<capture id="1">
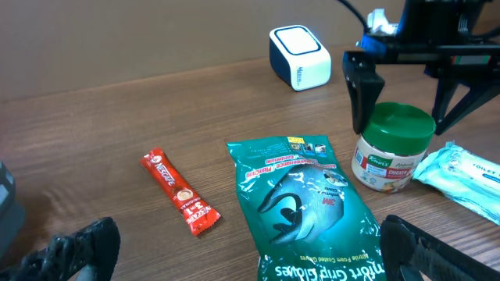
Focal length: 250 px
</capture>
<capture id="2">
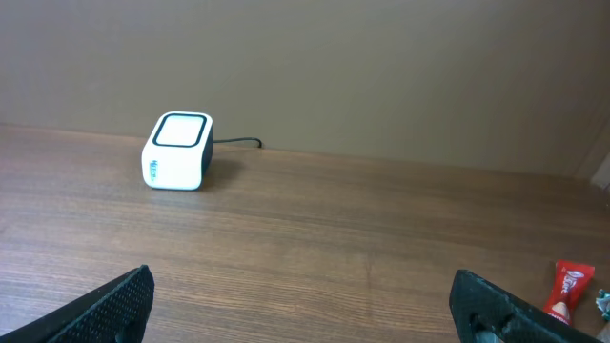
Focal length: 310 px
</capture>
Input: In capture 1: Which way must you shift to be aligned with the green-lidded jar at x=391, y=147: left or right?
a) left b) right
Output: b) right
